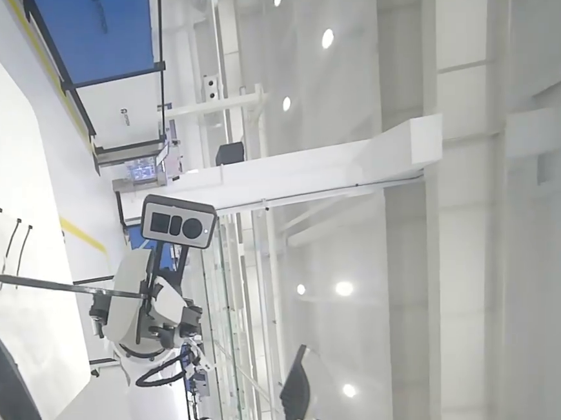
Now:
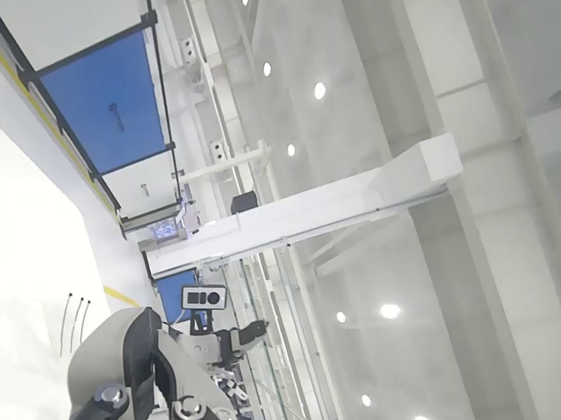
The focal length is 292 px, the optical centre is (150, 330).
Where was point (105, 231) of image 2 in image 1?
[75, 160]
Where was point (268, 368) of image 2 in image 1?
[227, 330]
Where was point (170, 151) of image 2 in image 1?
[159, 74]
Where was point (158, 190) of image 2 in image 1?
[140, 120]
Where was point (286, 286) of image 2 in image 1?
[258, 252]
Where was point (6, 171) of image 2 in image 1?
out of view
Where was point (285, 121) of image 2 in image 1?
[286, 68]
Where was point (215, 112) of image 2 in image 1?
[215, 39]
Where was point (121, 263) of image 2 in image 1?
[91, 201]
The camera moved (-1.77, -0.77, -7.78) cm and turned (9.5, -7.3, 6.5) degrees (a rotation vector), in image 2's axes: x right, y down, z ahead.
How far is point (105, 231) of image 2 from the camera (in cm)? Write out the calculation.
In image 1: (75, 160)
Lens distortion: small
Without the rotation = (75, 160) rotated by (-9.5, 7.3, -6.5) degrees = (103, 229)
Disparity in x = 103 - 105 = -2 px, too small to triangulate
Estimated depth: about 313.7 cm
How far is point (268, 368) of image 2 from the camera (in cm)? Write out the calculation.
In image 1: (227, 330)
Lens distortion: small
Without the rotation = (227, 330) rotated by (-9.5, 7.3, -6.5) degrees = (272, 368)
Disparity in x = 272 - 268 = 4 px, too small to triangulate
Estimated depth: about 516.0 cm
